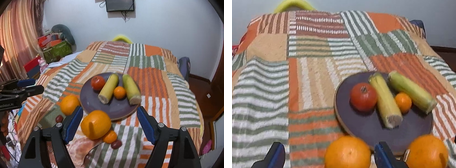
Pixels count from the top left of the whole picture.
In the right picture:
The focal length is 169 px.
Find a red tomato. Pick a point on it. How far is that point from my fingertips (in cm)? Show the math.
Where the fingertips would meet: pixel (330, 145), depth ≈ 13.1 cm
Red tomato: pixel (363, 96), depth ≈ 27.3 cm
Forward = object depth - fingertip depth = 27.3 - 13.1 = 14.2 cm
Right of the fingertips ≈ 5.4 cm
Down from the fingertips ≈ -4.3 cm
Straight-line distance = √(forward² + right² + down²) = √(14.2² + 5.4² + (-4.3)²) = 15.8 cm
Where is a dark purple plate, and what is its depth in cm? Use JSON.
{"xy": [412, 130], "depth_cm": 27.7}
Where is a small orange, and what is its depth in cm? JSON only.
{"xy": [402, 102], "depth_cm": 28.8}
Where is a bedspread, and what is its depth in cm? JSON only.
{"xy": [264, 94], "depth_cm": 31.4}
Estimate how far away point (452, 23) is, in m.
1.442
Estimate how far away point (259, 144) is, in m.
0.243
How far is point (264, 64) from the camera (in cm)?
38.3
